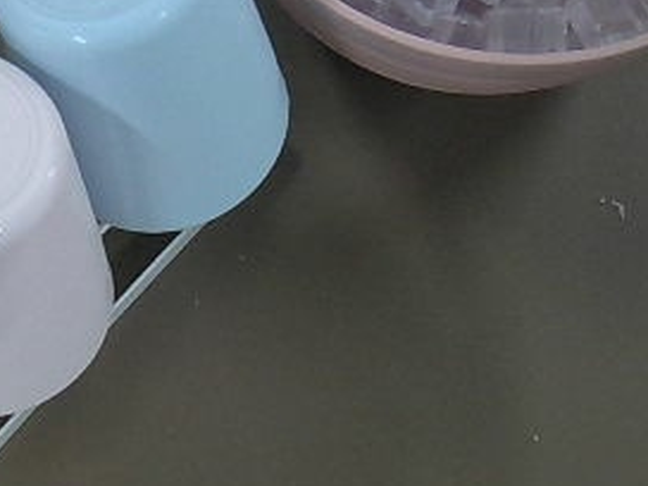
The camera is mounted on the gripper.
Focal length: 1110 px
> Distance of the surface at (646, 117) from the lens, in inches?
17.4 in
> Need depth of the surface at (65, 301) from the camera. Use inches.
10.9 in
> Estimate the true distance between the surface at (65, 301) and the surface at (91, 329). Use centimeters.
2.4 cm
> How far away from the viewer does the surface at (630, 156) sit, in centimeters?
43.6 cm
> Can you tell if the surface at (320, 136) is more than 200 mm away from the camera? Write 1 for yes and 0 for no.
1
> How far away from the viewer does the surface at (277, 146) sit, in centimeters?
32.6 cm
